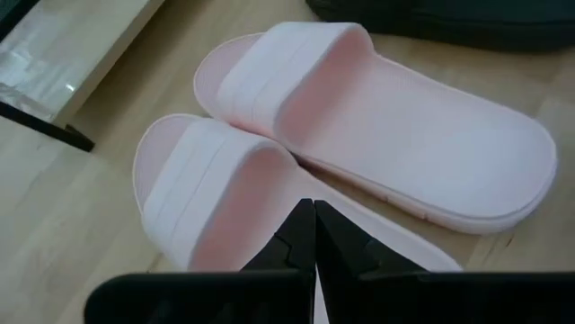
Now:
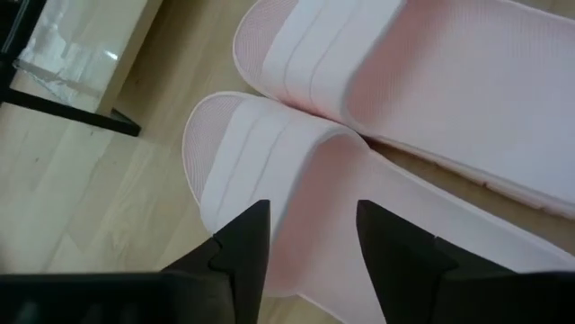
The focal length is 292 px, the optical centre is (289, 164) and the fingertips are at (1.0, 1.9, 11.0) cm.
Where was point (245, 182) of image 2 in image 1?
[186, 187]
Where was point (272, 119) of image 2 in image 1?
[217, 133]
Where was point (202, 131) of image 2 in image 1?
[155, 148]
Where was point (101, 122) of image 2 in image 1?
[54, 133]
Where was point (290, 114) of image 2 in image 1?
[232, 131]
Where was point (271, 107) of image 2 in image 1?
[218, 125]
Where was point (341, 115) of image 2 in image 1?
[275, 134]
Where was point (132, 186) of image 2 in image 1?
[74, 200]
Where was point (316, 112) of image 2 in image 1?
[255, 131]
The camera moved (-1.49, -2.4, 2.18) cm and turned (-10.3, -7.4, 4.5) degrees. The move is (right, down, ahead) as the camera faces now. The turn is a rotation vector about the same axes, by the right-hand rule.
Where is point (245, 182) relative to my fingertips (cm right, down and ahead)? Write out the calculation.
In image 1: (186, 187)
Lens distortion: small
With the camera's turn undone = (186, 187) rotated by (10.3, 7.4, -4.5) degrees = (227, 141)
Parallax in y = 141 − 182 = -41 px
Pixels from centre = 141 − 164 = -23 px
Depth = (focal length × move down − pixels from centre × move ahead) / parallax = (292 × (-2.4) − (-23) × 2.18) / (-41) = (-700.8 − (-50.14)) / (-41) = -650.66 / (-41) = 15.9 cm
Right of the camera = (x − centre x) × depth / focal length = (245 − 289) × 15.9 / 292 = -2.4 cm
Down from the camera = (y − centre y) × depth / focal length = (182 − 164) × 15.9 / 292 = 1.0 cm
From the fingertips = (right, down, depth) − fingertips = (-2.4, 1.0, 15.9) − (1.0, 1.9, 11.0) = (-3.4, -0.9, 4.9) cm
Between the fingers? no
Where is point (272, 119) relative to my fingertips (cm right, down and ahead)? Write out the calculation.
In image 1: (217, 133)
Lens distortion: small
With the camera's turn undone = (217, 133) rotated by (10.3, 7.4, -4.5) degrees = (250, 84)
Parallax in y = 84 − 119 = -35 px
Pixels from centre = 84 − 164 = -80 px
Depth = (focal length × move down − pixels from centre × move ahead) / parallax = (292 × (-2.4) − (-80) × 2.18) / (-35) = (-700.8 − (-174.4)) / (-35) = -526.4 / (-35) = 15.0 cm
Right of the camera = (x − centre x) × depth / focal length = (272 − 289) × 15.0 / 292 = -0.9 cm
Down from the camera = (y − centre y) × depth / focal length = (119 − 164) × 15.0 / 292 = -2.3 cm
From the fingertips = (right, down, depth) − fingertips = (-0.9, -2.3, 15.0) − (1.0, 1.9, 11.0) = (-1.9, -4.2, 4.0) cm
Between the fingers? no
